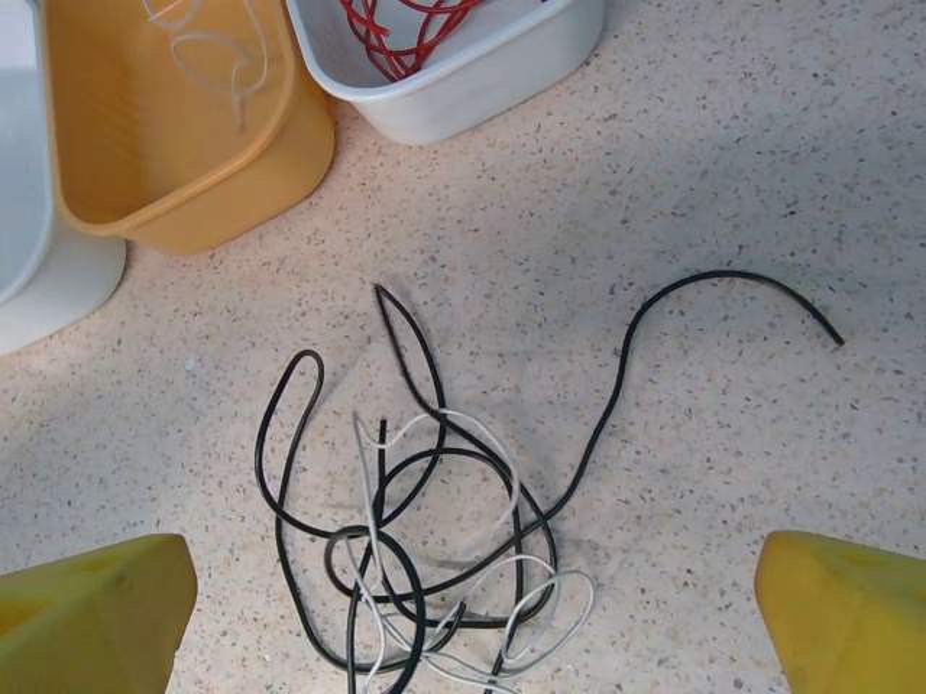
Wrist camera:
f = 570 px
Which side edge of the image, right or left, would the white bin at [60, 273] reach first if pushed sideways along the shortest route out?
Left.

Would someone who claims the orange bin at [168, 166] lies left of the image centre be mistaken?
No.

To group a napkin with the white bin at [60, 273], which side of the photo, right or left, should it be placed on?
Left.

